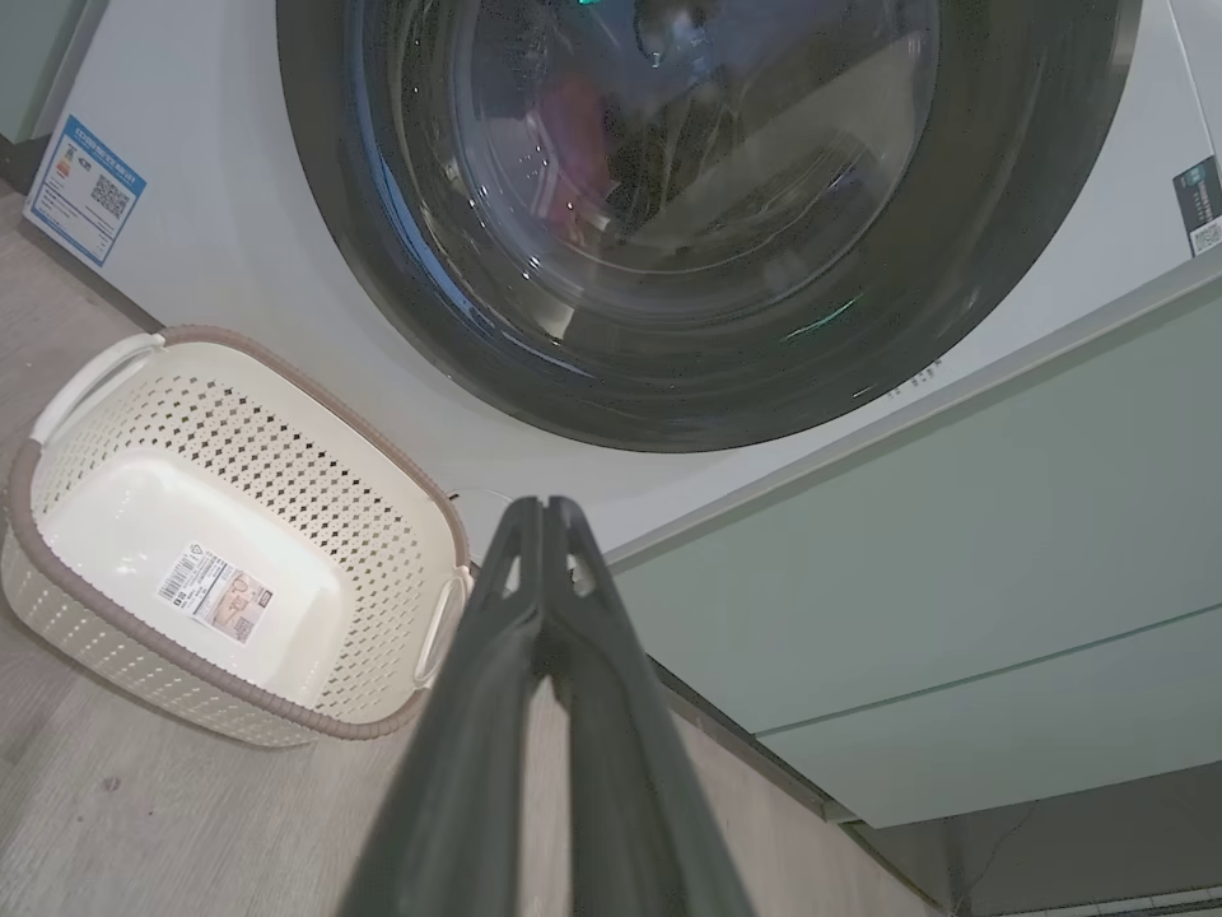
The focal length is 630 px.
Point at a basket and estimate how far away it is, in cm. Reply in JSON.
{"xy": [238, 545], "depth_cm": 54.4}
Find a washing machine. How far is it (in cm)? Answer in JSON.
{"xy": [646, 240], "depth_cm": 46.9}
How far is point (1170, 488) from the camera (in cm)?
52.6
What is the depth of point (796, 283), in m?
0.46
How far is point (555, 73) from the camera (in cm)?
41.2
